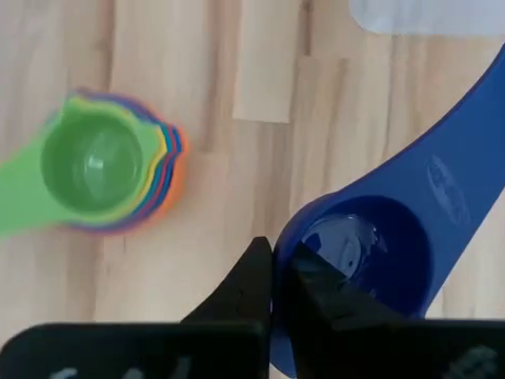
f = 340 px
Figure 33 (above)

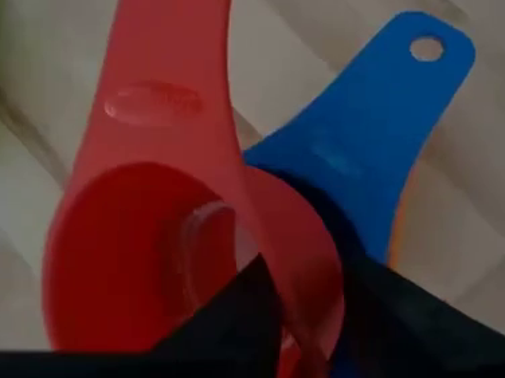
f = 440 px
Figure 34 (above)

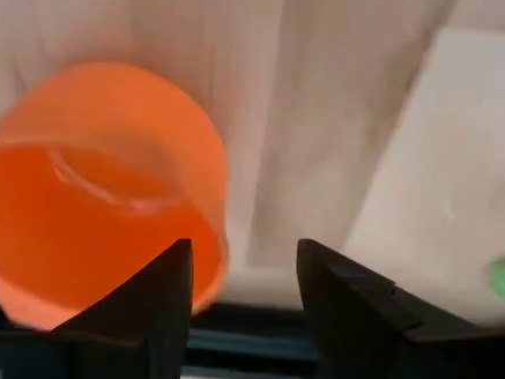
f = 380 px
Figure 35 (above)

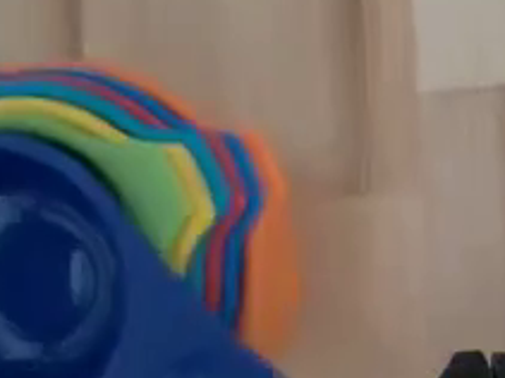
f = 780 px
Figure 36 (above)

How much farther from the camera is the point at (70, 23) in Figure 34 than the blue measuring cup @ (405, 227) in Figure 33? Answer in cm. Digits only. 12.6
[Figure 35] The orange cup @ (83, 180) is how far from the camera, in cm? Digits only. 14.8
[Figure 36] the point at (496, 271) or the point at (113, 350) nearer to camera point at (113, 350)
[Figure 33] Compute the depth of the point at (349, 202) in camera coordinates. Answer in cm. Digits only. 10.3
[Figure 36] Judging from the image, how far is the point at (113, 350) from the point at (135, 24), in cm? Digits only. 11.4
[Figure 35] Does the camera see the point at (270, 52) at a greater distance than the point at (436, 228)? Nope.
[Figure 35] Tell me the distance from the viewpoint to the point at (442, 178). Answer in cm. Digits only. 15.2
